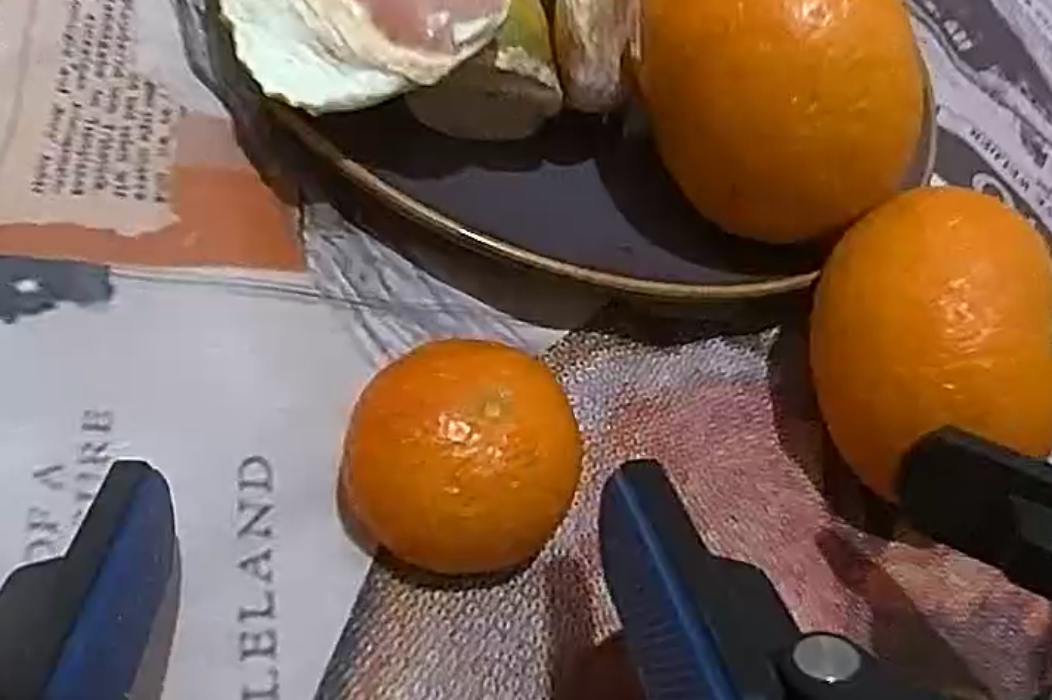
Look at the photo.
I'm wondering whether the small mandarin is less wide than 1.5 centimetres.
No.
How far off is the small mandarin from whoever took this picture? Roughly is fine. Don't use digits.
Thirteen centimetres.
